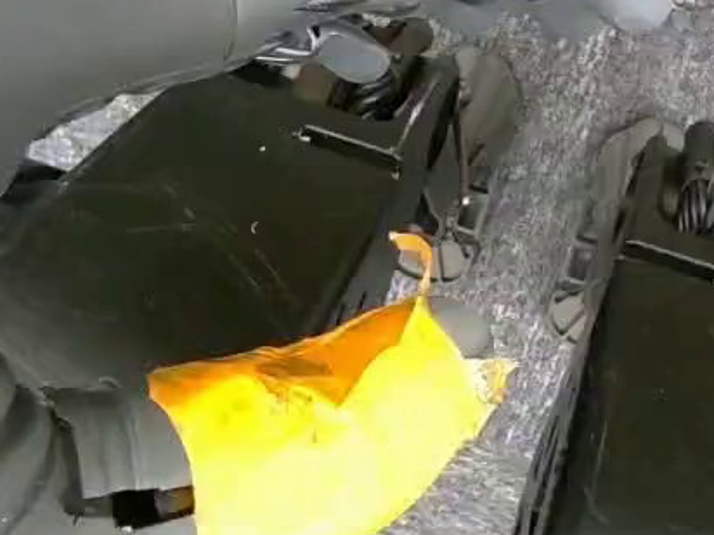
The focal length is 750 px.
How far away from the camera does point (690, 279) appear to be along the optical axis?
26.8 cm

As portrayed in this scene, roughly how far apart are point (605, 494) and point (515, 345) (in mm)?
605

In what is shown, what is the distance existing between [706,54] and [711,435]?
0.59m

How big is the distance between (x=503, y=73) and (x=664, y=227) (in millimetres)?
460

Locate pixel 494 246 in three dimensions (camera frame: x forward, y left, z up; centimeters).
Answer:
(79.5, -15.0, 2.3)

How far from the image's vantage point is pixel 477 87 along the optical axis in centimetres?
69.3

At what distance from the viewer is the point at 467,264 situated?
788mm

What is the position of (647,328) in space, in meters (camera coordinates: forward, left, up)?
(0.251, -0.102, -0.022)

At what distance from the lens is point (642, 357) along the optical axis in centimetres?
24.2

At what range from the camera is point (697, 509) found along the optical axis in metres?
0.20

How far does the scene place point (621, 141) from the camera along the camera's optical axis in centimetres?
70.6

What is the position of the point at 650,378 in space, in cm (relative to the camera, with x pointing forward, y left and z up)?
(23.7, -9.7, -3.7)

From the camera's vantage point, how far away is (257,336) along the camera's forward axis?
0.786 ft

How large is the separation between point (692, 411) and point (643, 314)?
0.136 feet

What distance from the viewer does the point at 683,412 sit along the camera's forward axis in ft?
0.74

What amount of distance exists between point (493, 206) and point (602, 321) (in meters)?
0.54

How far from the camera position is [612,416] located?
8.95 inches

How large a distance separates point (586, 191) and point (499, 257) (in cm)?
11.6
